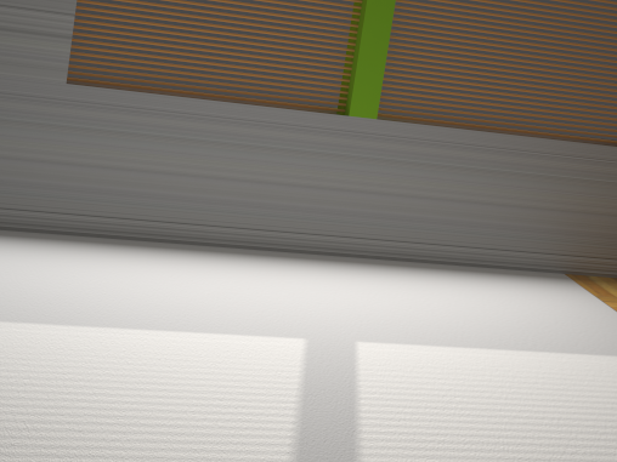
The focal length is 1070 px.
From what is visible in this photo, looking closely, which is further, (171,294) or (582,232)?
(582,232)

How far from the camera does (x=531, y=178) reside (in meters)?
5.20

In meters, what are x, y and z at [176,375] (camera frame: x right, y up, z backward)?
(-0.41, -0.45, -3.49)

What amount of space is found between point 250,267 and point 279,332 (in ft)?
2.51

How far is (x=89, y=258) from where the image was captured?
450 centimetres

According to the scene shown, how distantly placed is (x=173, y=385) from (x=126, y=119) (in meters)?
1.63

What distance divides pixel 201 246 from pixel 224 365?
135 centimetres

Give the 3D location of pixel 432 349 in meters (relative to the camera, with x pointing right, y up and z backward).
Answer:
(0.46, -0.43, -4.06)

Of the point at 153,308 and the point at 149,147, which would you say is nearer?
the point at 153,308

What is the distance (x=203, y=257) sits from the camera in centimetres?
475

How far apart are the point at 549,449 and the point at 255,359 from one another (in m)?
1.00

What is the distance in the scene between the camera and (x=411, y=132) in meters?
5.00

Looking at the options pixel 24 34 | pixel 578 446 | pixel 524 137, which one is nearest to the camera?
pixel 578 446

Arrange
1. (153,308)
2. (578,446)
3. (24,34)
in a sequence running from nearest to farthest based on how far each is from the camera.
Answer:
(578,446) < (153,308) < (24,34)

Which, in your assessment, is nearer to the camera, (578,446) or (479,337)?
(578,446)

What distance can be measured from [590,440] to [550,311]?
1318 millimetres

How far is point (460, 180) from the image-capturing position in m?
5.12

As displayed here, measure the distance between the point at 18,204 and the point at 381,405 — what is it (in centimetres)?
201

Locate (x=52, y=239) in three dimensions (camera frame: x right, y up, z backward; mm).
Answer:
(-1093, -30, -4683)

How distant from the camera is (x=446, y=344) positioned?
413cm

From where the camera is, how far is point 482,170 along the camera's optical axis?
5131 millimetres

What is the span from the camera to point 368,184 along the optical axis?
5.02 meters

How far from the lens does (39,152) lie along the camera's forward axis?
183 inches
